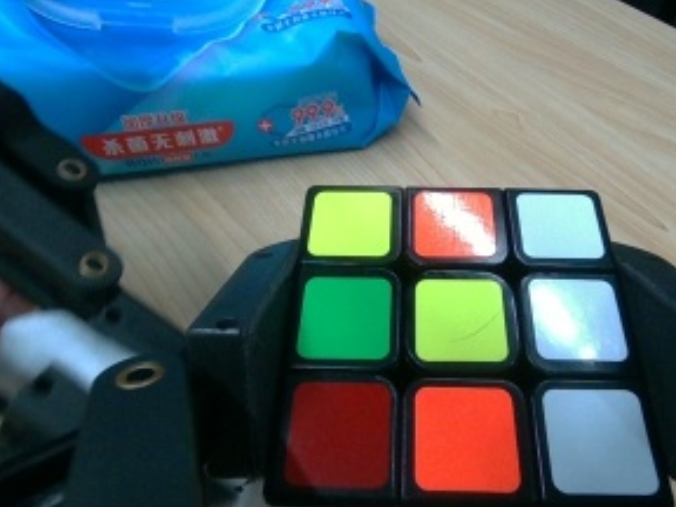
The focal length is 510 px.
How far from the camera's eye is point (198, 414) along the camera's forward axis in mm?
66

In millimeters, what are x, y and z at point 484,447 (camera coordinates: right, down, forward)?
(18, 24, 62)

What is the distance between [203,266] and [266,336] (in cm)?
15.4

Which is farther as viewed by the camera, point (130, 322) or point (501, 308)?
point (130, 322)

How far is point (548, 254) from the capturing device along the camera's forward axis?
7.6 centimetres

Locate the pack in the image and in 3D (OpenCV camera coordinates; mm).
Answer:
[193,69], at (-57, -74, 212)

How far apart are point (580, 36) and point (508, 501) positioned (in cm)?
36.9

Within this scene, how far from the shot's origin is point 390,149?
26.2 centimetres

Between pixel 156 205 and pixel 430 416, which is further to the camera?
pixel 156 205

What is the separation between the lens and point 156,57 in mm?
213

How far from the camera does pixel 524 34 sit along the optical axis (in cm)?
34.2

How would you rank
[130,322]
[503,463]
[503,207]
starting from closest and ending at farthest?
[503,463] < [503,207] < [130,322]

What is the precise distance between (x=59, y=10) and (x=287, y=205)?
0.390 ft

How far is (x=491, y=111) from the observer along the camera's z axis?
0.928 ft

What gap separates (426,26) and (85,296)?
316mm

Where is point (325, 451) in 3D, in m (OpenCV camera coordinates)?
(-0.001, 0.025, 0.064)

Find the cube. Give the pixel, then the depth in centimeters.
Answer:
[465, 336], 7.0 centimeters

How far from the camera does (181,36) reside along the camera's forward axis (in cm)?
22.0

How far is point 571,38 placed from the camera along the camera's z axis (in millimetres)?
338
